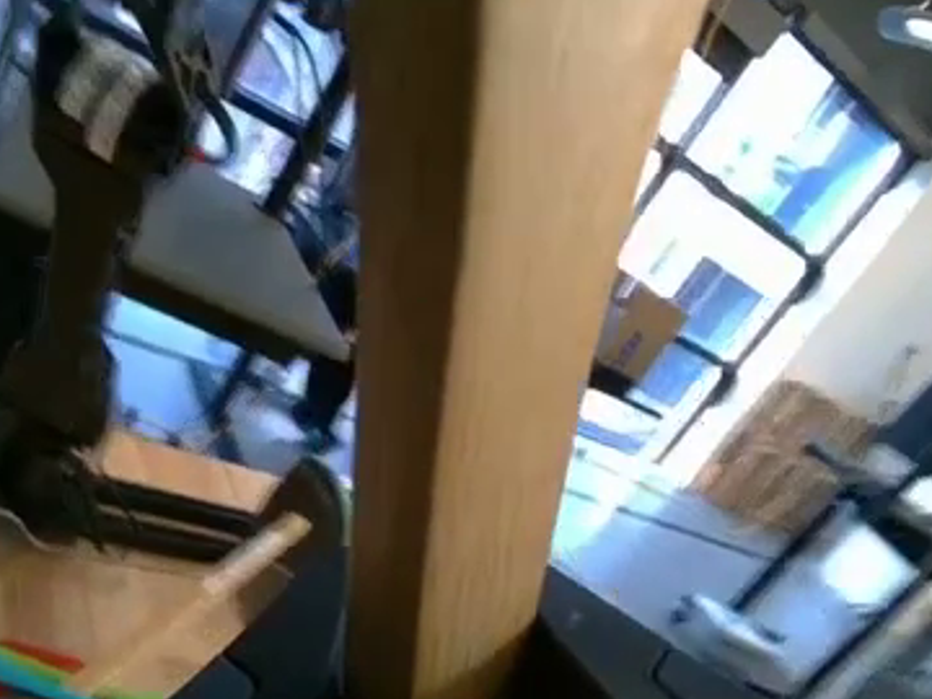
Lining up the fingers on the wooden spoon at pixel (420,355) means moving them 0.5 centimetres to the left and 3.9 centimetres up.
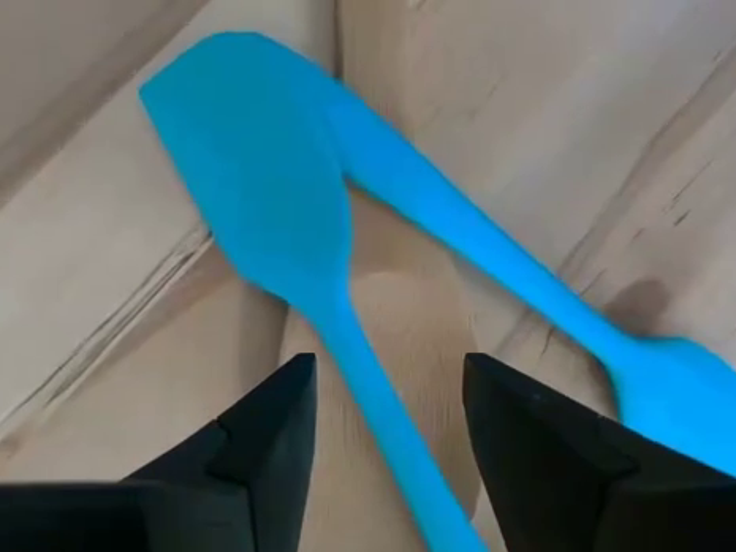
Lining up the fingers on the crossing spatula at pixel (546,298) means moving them 4.5 centimetres to the right and 0.1 centimetres up.
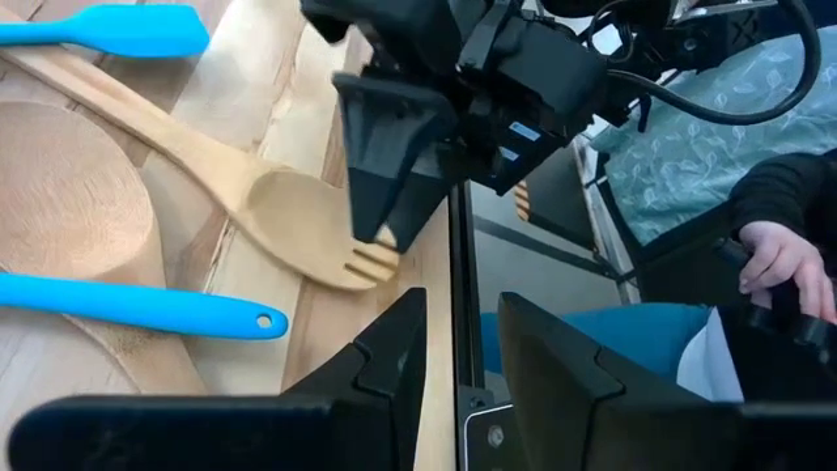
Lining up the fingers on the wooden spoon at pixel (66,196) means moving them 16.3 centimetres to the left and 1.1 centimetres up.
